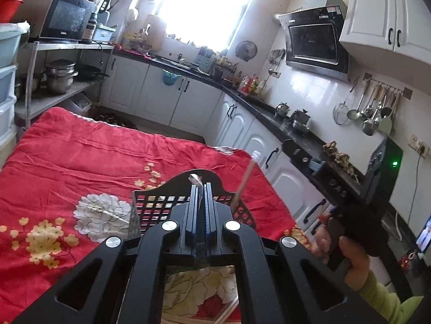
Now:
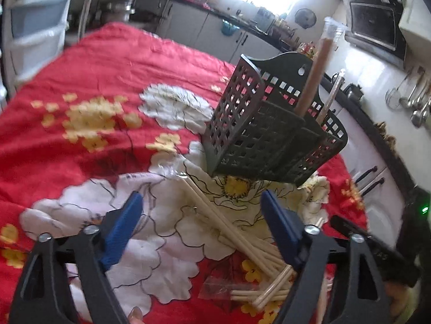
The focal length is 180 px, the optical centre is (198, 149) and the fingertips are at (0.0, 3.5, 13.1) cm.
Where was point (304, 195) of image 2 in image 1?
[224, 272]
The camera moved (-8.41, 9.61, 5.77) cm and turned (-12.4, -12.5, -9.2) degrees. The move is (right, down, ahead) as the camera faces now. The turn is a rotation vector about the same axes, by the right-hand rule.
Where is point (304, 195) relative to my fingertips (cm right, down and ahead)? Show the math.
Same point in image 1: (224, 272)
Lens distortion: too large to triangulate
Depth by eye ~ 23.4 cm
Right of the camera ~ 16.1 cm
Down from the camera ~ 7.1 cm
Offset = (right, down, depth) - fingertips = (16.1, 7.1, 23.4) - (0.0, 3.5, 13.1) = (16.1, 3.6, 10.3) cm
Is that point where the fingertips would close? no
